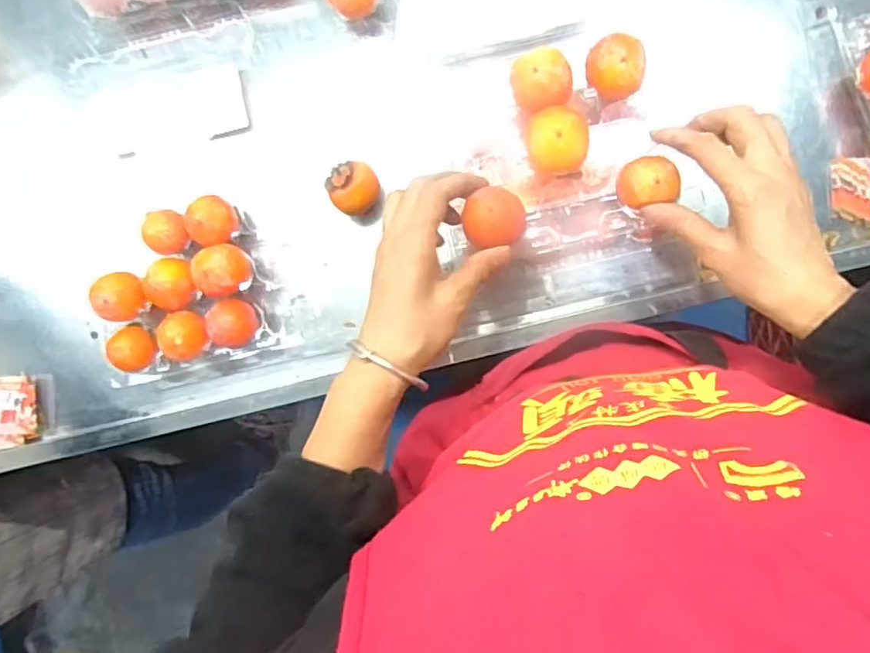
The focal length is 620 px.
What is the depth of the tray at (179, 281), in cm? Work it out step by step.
Endpoints: (91, 309), (253, 262)
Physical size ≈ 15.0 cm
Size in the image = √((253 − 91)² + (309 − 262)²) = 169 px
Distance from the camera = focal length × physical size ÷ size in the image = 620 × 15.0 ÷ 169 = 55.0 cm
